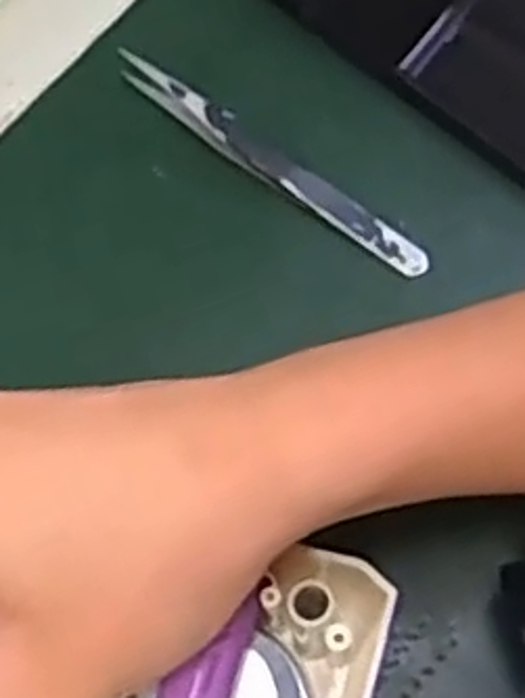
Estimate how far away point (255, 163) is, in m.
0.40
